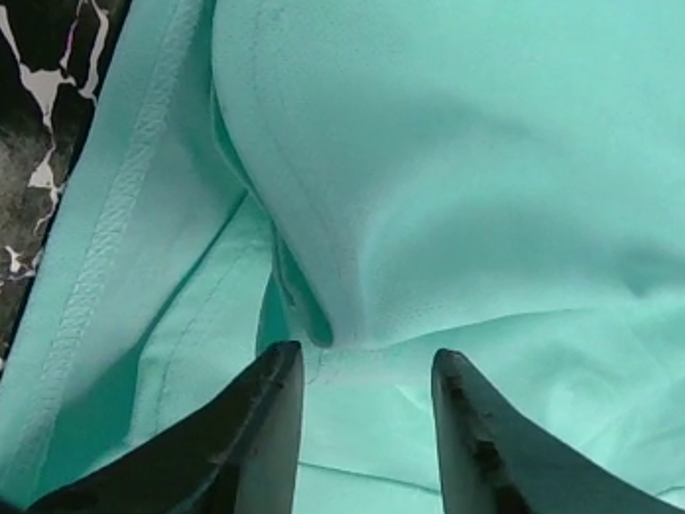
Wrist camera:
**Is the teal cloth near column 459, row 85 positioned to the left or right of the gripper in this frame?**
right

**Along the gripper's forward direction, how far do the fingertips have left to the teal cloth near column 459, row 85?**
9.5 cm

